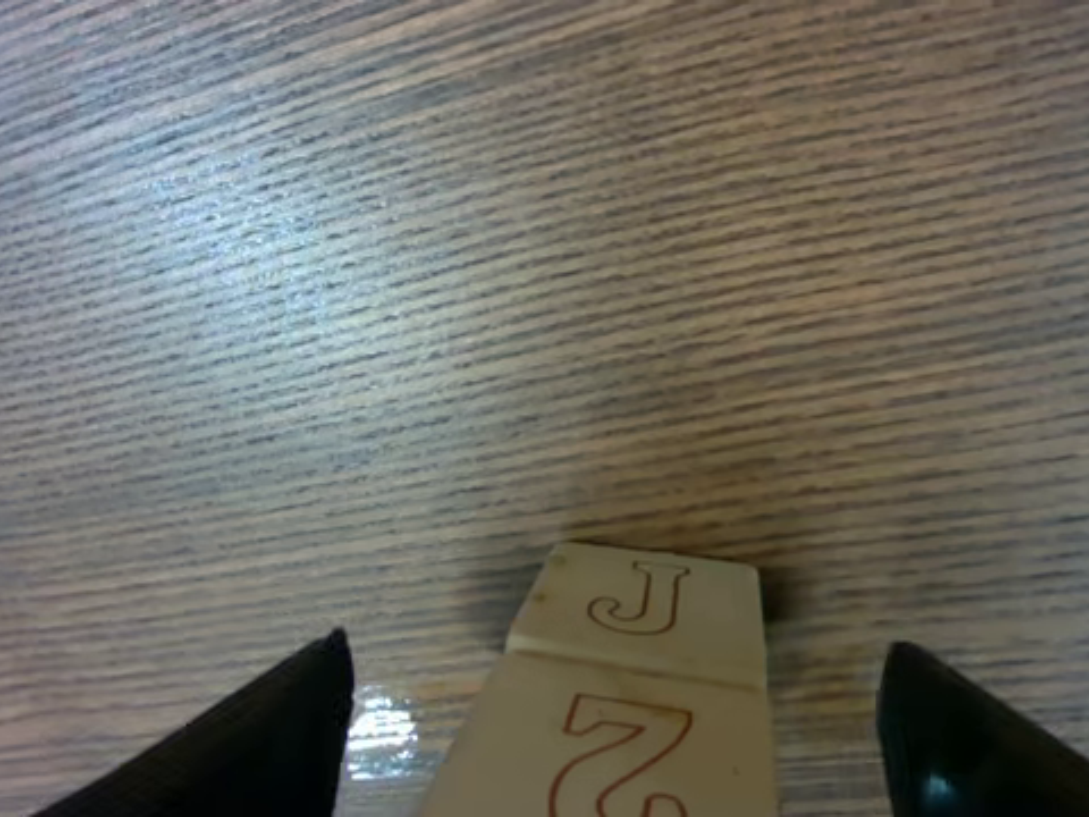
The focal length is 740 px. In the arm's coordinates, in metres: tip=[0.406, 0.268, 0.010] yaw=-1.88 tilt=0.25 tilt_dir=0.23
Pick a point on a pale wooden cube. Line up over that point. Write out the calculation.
Pale wooden cube: at (629, 609)
Where the gripper would land: (613, 677)
Gap right in the picture ≈ 0.002 m
Gap up in the picture ≈ 0.008 m
Picture right, in the arm's axes = (cos(yaw), sin(yaw)) = (cos(-1.88), sin(-1.88)) = (-0.304, -0.953)
Picture up, in the arm's axes = (-sin(yaw), cos(yaw)) = (0.953, -0.304)
Move = gap right × picture right + gap up × picture up = 0.002 × (-0.304, -0.953) + 0.008 × (0.953, -0.304) = (0.007, -0.004) m
Target = tip + move = (0.406, 0.268) + (0.007, -0.004) = (0.413, 0.264) m
Length of the move = √(0.007² + (-0.004)²) = 0.008 m
Already lined up (within 0.02 m)? 0.008 < 0.02, so yes
